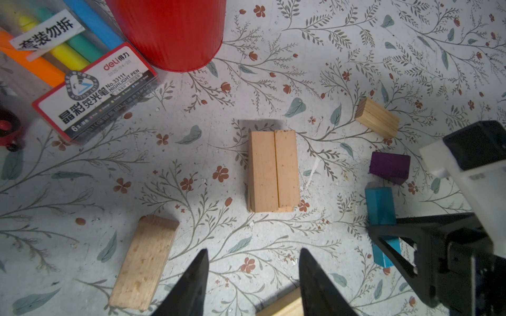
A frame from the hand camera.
Should a rope on the purple block near (389, 167) be pulled rightwards to centre it in the frame?
A: no
B: yes
Answer:
A
If the camera pans right, does the purple block near (389, 167) leave the frame later or earlier than whatever is at the centre right now?
A: earlier
B: later
Answer:
B
